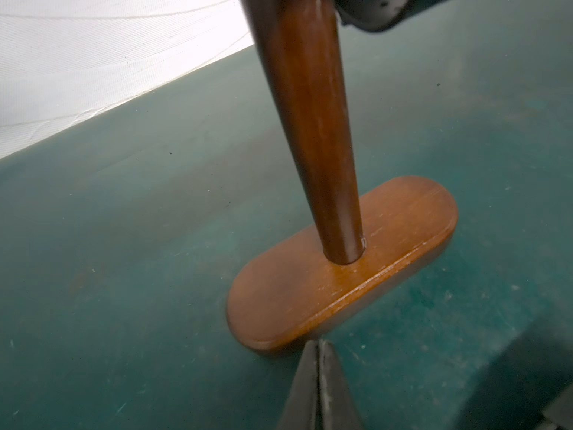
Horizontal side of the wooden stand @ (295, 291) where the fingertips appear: right
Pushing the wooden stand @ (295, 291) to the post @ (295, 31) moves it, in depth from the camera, closer
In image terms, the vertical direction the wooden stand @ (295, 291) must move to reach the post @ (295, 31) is up.
